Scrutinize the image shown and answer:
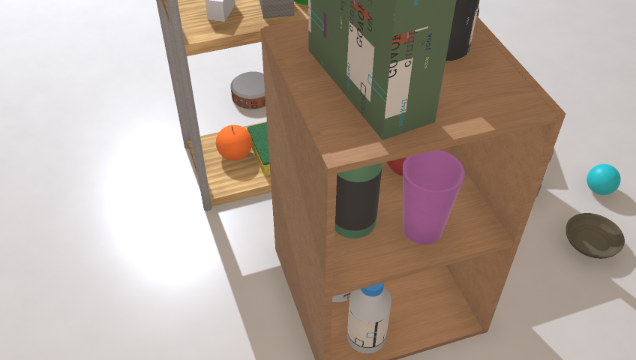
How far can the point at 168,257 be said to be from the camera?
1046 mm

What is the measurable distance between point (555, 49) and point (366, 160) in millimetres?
998

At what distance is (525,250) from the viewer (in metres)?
1.059

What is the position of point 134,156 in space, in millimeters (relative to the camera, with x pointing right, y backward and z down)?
(-335, -1206, -43)

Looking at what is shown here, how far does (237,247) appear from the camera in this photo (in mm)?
1061

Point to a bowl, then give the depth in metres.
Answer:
(595, 235), 1.075 metres

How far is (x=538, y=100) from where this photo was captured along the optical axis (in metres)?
0.673

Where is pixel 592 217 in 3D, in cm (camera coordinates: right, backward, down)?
(45.1, -108.2, 6.1)

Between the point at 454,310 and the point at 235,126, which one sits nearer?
the point at 454,310

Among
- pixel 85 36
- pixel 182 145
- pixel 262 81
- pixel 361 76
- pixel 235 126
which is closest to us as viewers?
pixel 361 76

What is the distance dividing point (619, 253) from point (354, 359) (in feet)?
1.554

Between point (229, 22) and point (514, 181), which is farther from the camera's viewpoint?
point (229, 22)

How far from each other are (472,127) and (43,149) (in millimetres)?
873

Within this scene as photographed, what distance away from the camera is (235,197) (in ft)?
3.689

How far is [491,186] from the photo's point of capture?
2.702 ft

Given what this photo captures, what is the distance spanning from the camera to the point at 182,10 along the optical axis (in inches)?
37.22

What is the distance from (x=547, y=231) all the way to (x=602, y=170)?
146 millimetres

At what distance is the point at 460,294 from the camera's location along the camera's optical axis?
0.989m

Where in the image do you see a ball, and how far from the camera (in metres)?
(603, 179), 1.108 metres
